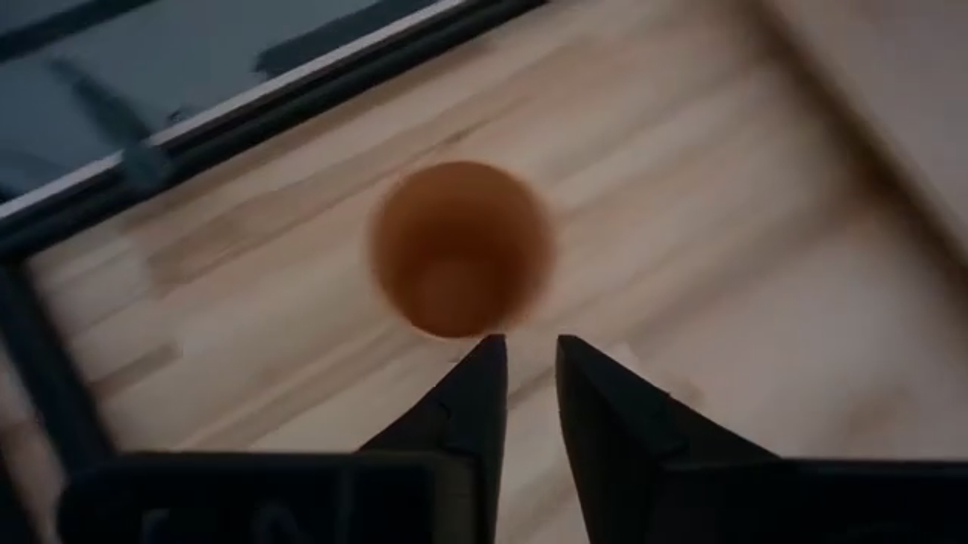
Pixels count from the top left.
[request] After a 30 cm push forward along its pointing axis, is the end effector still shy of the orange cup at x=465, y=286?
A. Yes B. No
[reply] B
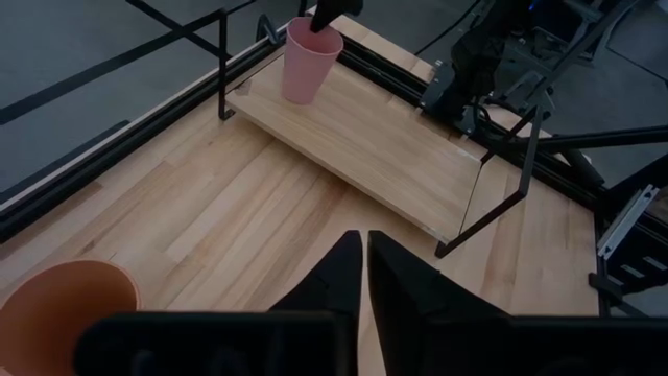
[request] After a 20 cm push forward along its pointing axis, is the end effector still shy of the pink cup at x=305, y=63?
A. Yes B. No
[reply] A
